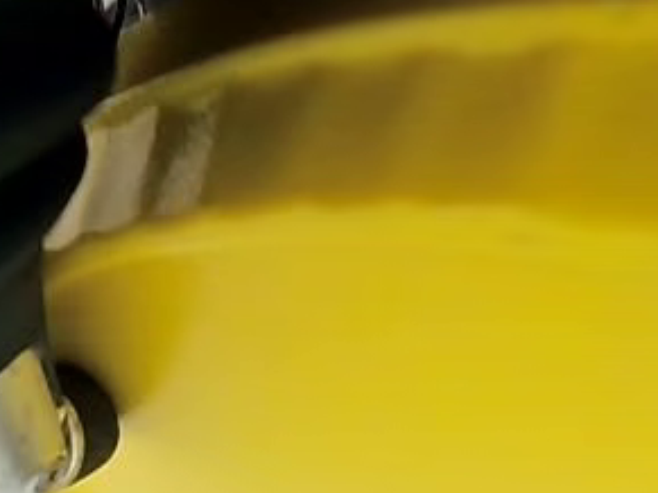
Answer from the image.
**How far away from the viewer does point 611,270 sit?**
Roughly 0.073 metres.

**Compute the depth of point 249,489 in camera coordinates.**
Roughly 0.136 metres.

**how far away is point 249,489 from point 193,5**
Roughly 0.091 metres.

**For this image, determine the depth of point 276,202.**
Roughly 0.069 metres.

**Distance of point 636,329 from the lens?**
Roughly 0.086 metres.

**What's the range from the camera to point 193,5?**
Roughly 0.083 metres.

